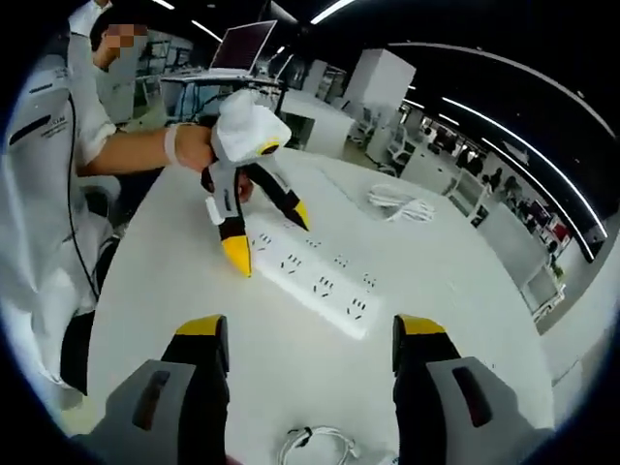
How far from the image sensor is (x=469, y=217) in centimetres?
185.6

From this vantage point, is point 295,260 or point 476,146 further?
point 476,146

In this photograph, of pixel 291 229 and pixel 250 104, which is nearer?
pixel 250 104

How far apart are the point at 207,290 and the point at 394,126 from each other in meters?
3.927

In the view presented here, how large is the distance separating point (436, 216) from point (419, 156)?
2467 millimetres

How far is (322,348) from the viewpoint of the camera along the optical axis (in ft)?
0.637

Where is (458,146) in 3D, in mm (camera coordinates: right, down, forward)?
(3280, -1870, 3367)

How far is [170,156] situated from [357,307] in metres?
0.318

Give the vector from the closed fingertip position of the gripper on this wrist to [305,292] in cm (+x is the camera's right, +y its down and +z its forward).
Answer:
(-1.6, 1.2, 9.1)

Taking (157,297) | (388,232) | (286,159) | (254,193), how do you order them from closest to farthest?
(157,297) < (254,193) < (388,232) < (286,159)

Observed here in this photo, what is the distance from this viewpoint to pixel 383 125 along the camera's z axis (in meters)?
3.362

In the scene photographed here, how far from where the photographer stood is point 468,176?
6.014 ft

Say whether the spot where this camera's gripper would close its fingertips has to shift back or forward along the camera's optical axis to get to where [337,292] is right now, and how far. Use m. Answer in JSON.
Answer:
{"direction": "forward", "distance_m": 0.096}

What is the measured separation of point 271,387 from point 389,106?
4.833 metres

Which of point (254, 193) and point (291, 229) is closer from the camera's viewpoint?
point (291, 229)

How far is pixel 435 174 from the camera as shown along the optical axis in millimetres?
2315

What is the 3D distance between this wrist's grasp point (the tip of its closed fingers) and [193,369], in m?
0.092

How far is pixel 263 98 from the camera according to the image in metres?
1.587

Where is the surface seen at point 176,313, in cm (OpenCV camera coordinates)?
(-13.8, 8.5, 16.7)

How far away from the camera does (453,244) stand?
50.2 centimetres

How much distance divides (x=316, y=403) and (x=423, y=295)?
253mm

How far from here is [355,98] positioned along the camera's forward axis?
379.8 centimetres

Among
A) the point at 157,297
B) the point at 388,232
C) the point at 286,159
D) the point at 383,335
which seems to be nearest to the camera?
the point at 157,297

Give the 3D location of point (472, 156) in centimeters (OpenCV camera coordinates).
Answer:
(348.9, -161.4, 316.8)

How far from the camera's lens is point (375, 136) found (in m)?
3.415

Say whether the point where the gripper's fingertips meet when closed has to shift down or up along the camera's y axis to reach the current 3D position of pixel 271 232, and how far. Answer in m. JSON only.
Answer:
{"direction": "up", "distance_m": 0.054}

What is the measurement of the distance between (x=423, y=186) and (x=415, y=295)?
2708 millimetres
